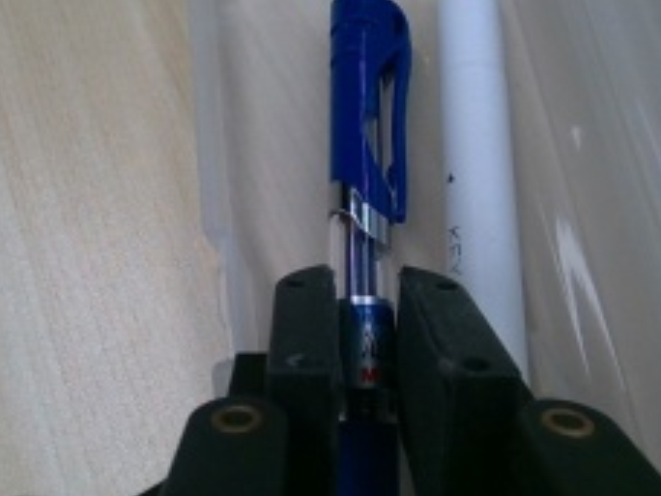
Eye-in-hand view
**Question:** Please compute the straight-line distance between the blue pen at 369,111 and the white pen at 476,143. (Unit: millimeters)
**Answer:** Around 23 mm

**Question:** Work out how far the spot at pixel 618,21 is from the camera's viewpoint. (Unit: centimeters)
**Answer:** Around 14.1 cm

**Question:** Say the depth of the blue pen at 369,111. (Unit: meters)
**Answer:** Around 0.105 m

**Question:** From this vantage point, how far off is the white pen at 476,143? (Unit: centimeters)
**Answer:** Around 11.6 cm

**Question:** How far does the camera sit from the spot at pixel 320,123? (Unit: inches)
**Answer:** Around 5.2 in

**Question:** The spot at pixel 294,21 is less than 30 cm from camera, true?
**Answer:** Yes

